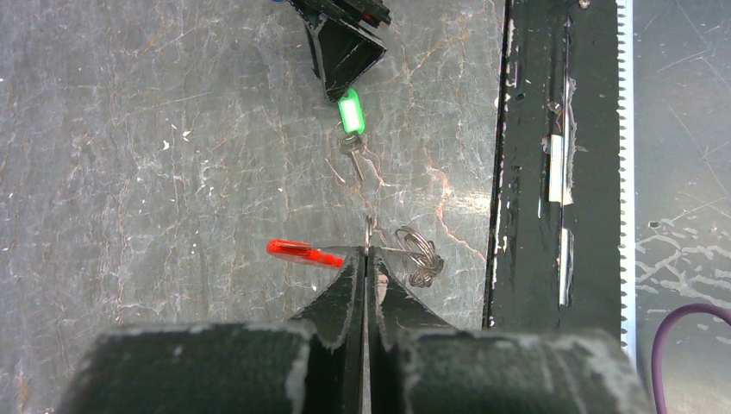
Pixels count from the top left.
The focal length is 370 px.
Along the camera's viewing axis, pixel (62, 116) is 42 cm out.
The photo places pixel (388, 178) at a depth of 38 cm.
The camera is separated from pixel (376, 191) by 37 cm.
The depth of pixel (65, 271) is 38 cm.
